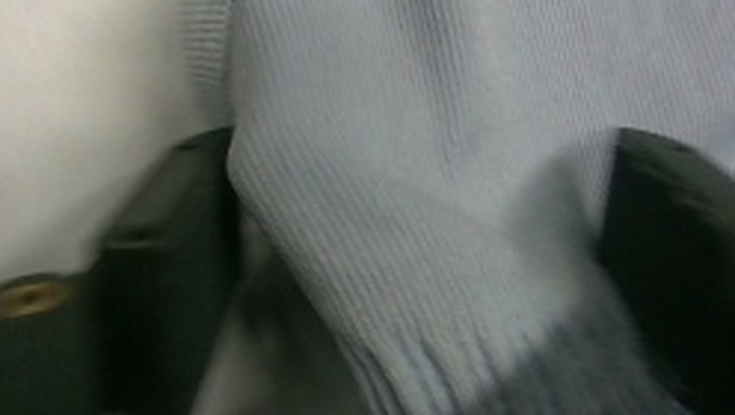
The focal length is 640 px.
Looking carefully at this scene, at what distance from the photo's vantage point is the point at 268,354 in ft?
0.33

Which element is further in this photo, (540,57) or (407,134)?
(540,57)

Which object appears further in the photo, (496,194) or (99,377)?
(496,194)

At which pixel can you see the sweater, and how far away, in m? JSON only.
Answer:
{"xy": [549, 22], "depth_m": 0.160}

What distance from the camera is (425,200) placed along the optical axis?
101 mm

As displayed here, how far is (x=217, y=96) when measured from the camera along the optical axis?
0.10 metres

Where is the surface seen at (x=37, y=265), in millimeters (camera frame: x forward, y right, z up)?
(104, -54, -9)

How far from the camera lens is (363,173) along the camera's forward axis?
3.81 inches

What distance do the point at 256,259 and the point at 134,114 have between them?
0.129 ft

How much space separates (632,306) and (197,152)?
0.07 metres

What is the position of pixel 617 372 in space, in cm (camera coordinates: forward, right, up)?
(9.6, 3.6, -2.4)

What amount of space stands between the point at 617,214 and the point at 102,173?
87mm

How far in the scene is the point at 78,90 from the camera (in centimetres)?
11.5

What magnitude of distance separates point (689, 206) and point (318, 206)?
0.05 meters

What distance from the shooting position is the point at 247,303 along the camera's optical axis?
0.336 ft

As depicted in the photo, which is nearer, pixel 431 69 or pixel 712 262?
pixel 712 262

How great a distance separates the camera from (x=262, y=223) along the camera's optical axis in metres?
0.09

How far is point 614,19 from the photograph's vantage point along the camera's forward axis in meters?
0.17
